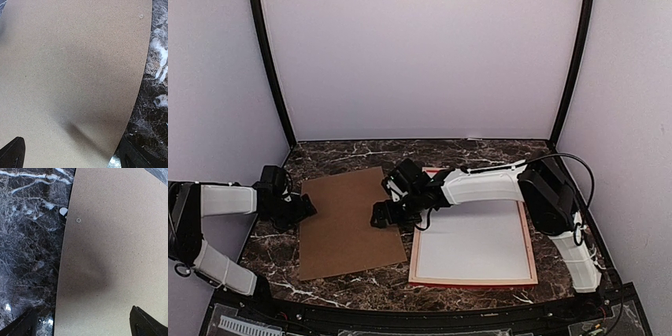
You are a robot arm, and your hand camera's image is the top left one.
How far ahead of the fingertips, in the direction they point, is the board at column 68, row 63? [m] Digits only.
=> 0.061
